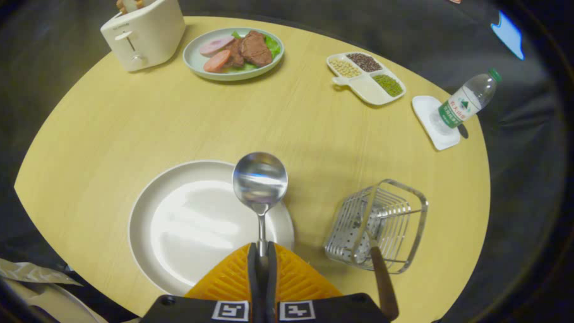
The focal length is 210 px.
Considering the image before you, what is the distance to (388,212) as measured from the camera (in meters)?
0.269

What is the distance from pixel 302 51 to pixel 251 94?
20.2cm

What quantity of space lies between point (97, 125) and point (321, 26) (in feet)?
2.119

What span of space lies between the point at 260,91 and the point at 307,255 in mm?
310

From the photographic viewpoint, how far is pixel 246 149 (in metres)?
0.294

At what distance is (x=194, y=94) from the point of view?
327mm

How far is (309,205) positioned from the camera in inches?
10.72

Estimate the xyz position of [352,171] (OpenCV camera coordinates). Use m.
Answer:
(0.098, 0.016, 0.301)

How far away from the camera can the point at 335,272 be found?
0.237 meters

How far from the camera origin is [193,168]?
0.817 feet

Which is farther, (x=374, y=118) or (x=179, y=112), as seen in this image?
(x=374, y=118)

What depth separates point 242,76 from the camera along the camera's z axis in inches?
12.95

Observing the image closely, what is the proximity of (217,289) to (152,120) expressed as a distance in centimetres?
33.2

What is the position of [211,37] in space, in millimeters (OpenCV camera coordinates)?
(-166, -338, 380)

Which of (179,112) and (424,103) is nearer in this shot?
(179,112)

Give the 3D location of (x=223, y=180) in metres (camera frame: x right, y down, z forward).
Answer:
(-0.083, 0.028, 0.260)

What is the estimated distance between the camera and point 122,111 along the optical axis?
0.295m

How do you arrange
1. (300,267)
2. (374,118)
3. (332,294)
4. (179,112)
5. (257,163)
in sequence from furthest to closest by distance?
(374,118) > (179,112) > (257,163) > (300,267) > (332,294)

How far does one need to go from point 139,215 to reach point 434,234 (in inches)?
18.26

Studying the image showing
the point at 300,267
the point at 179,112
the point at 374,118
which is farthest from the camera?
the point at 374,118

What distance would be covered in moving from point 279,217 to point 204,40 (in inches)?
18.04

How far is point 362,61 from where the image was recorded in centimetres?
40.2

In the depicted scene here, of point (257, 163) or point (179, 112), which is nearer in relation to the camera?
point (257, 163)
